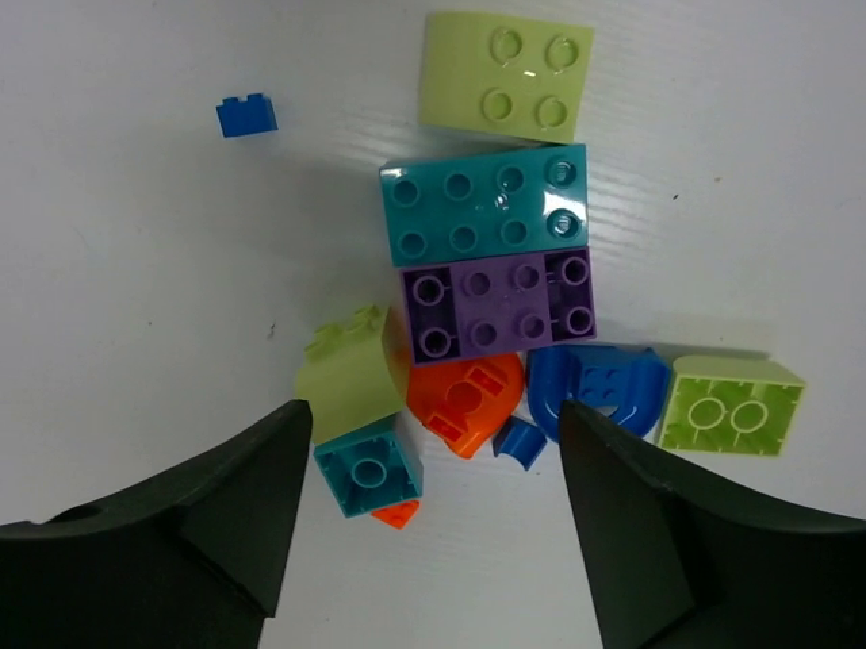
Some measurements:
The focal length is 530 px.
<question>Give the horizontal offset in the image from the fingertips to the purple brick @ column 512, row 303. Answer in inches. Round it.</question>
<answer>right by 1 inch</answer>
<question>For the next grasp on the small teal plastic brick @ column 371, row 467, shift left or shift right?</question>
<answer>left</answer>
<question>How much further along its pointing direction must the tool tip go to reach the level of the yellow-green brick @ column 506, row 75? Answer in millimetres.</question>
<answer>73 millimetres</answer>
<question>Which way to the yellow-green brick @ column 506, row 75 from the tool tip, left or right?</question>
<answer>right</answer>
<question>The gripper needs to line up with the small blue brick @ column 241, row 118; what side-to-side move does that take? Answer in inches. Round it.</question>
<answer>left by 2 inches</answer>
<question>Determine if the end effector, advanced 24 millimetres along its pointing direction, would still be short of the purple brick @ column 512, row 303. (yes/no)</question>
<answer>yes</answer>
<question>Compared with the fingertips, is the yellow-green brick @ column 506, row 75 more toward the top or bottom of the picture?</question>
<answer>top</answer>
